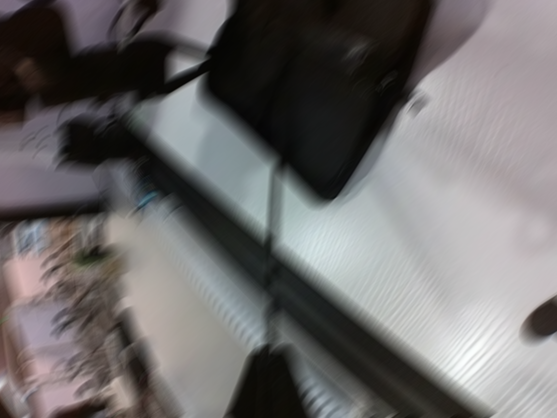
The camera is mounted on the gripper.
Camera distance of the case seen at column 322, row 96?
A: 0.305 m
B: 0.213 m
B

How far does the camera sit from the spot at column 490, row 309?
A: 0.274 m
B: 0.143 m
B

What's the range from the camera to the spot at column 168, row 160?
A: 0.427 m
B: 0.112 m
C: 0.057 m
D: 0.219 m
A

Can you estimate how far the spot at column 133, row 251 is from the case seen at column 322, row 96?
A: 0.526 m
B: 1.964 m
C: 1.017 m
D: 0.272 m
A

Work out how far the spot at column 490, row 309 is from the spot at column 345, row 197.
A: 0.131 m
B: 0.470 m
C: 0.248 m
A

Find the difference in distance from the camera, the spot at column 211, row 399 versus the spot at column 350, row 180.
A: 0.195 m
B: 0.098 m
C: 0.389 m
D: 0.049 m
A

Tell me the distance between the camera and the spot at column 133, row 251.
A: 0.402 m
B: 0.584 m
B

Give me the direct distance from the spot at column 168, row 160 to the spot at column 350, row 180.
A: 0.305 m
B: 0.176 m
A

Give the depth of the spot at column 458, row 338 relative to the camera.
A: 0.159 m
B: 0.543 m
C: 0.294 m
A

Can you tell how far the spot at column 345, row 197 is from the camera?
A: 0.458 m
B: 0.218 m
B

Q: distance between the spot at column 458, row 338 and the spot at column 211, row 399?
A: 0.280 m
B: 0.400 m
B

